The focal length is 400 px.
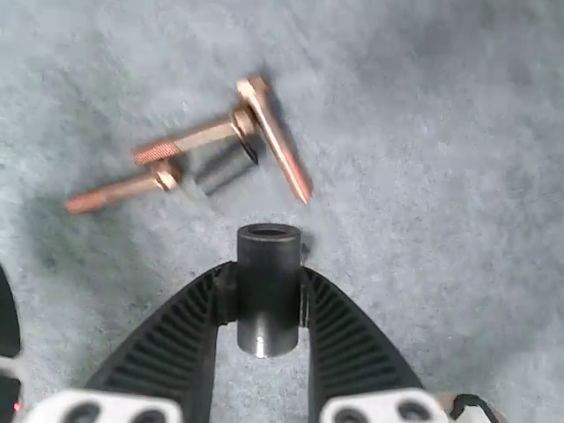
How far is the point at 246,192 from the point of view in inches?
9.25

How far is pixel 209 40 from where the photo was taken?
0.698 feet

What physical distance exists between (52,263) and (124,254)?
0.050 m

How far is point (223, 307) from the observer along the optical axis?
11.8cm

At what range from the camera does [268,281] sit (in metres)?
0.119

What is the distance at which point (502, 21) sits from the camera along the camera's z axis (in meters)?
0.199

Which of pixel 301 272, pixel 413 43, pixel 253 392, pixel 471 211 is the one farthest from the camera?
pixel 253 392

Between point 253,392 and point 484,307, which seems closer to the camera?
point 484,307

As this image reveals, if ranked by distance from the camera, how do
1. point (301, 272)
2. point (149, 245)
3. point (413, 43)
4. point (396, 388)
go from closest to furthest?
point (396, 388) → point (301, 272) → point (413, 43) → point (149, 245)

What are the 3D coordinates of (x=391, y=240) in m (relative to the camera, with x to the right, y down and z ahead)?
(0.060, 0.017, 0.236)

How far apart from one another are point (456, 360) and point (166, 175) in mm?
212

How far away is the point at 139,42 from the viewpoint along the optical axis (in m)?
0.216

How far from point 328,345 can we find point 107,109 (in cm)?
19.6

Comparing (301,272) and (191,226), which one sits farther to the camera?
(191,226)

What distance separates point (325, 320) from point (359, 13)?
0.165 m

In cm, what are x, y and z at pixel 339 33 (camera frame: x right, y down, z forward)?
(2.5, -9.2, 20.7)

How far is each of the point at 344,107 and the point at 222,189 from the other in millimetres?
84

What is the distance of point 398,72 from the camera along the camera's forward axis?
8.24 inches

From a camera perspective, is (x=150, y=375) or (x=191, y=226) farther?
(x=191, y=226)

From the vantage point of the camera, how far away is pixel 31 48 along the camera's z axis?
0.222 meters

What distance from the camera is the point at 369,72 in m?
0.210

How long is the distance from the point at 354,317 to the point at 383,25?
0.161m

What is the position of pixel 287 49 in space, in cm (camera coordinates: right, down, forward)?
(-0.1, -8.6, 21.1)
